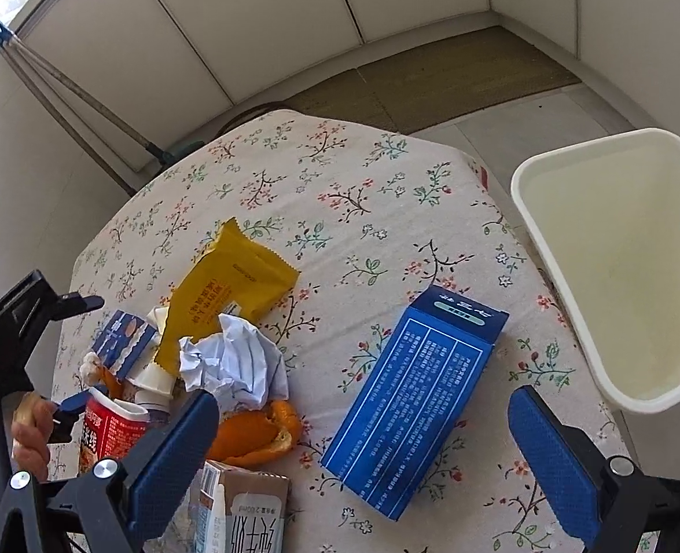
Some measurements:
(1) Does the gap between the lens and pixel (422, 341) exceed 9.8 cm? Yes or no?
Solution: yes
